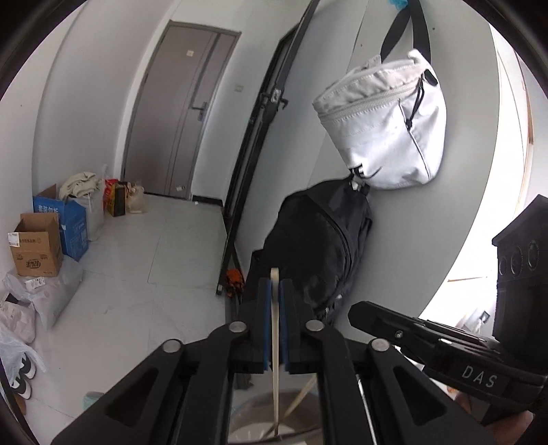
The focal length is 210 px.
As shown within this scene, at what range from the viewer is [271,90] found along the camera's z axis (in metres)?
0.676

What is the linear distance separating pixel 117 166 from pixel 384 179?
2357 millimetres

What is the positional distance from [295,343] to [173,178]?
2.333 meters

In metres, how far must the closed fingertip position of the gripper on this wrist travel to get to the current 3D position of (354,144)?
0.247

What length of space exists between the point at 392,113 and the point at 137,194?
1851 millimetres

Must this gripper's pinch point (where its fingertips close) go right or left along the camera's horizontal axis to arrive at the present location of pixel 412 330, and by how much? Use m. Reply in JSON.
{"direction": "right", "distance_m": 0.076}

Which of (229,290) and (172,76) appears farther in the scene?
(172,76)

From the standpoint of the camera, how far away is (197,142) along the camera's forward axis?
6.353 ft

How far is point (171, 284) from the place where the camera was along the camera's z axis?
38.87 inches

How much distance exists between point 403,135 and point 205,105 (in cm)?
210.5

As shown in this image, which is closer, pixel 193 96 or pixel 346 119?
pixel 346 119

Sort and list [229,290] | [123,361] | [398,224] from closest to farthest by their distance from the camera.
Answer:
[398,224] < [123,361] < [229,290]

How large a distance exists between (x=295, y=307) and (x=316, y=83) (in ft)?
2.952

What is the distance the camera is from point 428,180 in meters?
0.280

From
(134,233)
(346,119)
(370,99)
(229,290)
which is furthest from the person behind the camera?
(134,233)

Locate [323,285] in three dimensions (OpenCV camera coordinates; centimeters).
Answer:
(8.8, 9.0, 35.4)

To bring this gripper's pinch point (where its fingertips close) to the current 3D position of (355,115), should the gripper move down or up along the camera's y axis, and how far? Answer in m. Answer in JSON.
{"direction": "up", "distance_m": 0.194}

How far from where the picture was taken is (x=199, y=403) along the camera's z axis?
39 mm

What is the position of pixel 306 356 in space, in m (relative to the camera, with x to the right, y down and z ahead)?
(0.011, 0.042, 0.063)

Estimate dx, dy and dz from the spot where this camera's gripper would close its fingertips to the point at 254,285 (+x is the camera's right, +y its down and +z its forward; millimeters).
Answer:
(-50, 101, 417)

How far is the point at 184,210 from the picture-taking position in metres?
1.908

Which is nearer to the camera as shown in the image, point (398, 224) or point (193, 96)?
point (398, 224)

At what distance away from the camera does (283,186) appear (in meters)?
0.871

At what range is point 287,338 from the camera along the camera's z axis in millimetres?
70

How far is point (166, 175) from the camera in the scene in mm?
1996

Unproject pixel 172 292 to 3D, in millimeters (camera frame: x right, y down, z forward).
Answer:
(-503, 291, 937)

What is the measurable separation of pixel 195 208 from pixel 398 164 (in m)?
2.004
